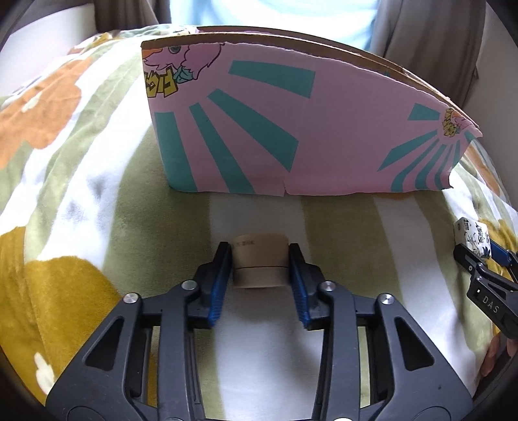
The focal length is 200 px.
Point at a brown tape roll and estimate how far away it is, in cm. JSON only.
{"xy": [260, 260], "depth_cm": 9.6}
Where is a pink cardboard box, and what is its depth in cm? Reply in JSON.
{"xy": [291, 129], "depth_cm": 10.3}
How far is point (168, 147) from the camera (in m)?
0.106
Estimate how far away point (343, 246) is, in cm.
13.2
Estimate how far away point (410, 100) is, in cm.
8.7
